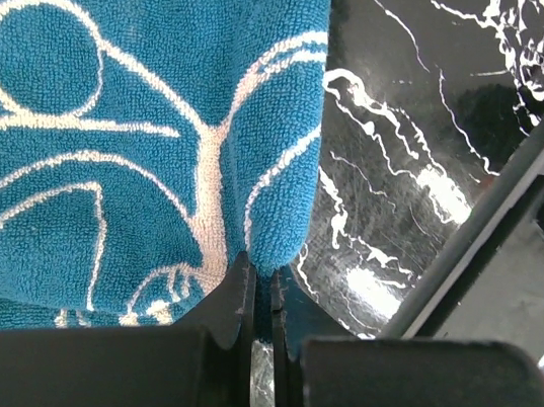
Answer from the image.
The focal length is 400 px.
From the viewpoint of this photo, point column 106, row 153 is 16 centimetres away.
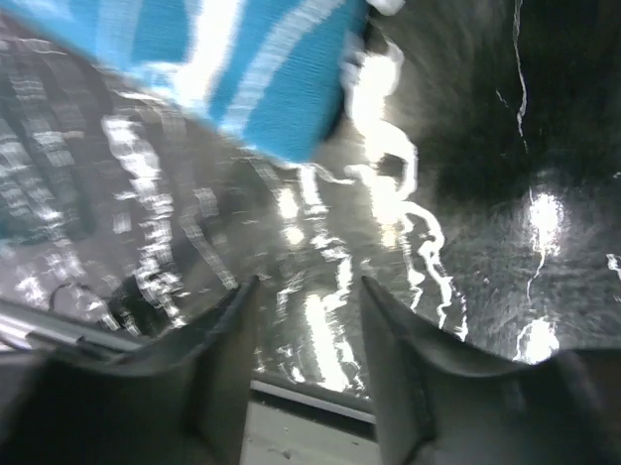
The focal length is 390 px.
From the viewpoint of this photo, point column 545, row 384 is 3 centimetres away.
